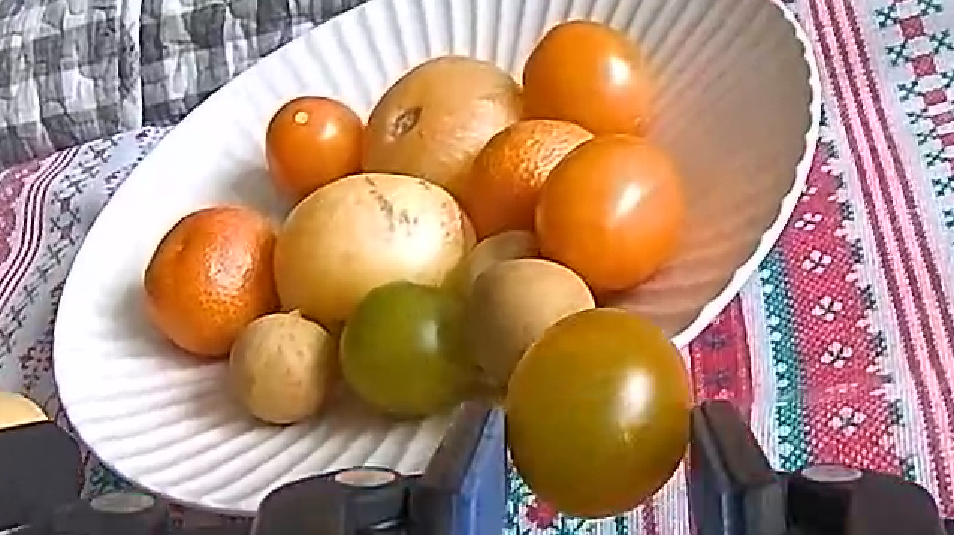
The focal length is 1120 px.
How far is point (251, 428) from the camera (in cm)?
24.6
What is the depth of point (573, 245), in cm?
23.1
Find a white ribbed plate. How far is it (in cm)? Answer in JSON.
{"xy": [159, 419], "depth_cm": 24.8}
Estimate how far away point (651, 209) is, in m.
0.23
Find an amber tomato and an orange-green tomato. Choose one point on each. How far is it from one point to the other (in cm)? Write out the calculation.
Amber tomato: pixel (616, 202), depth ≈ 23.0 cm
Orange-green tomato: pixel (600, 384), depth ≈ 13.5 cm
Offset across the image ≈ 2.0 cm
Depth offset = 23.0 − 13.5 = 9.5 cm
Straight-line distance = √(offset across the image² + depth offset²) = √(2.0² + 9.5²) = 9.7 cm
